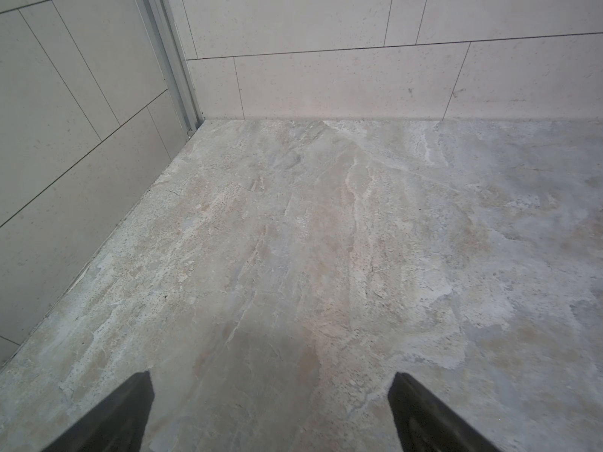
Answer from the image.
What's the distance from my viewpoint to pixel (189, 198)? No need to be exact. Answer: 28 centimeters.
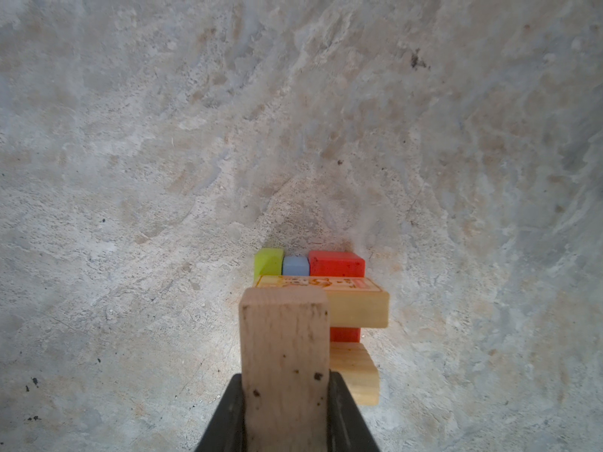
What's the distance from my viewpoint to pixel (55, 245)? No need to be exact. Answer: 16 centimeters.
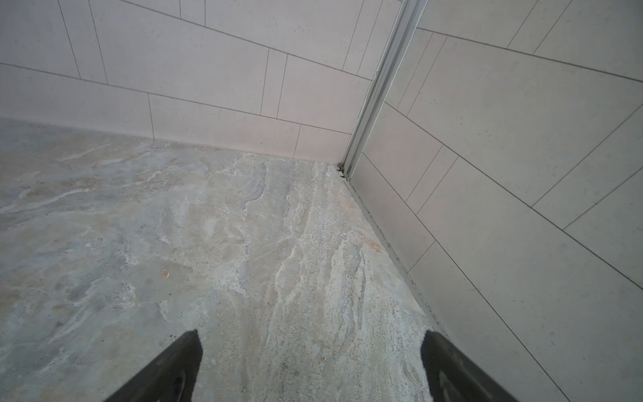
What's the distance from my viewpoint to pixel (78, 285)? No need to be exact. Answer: 23 centimeters.
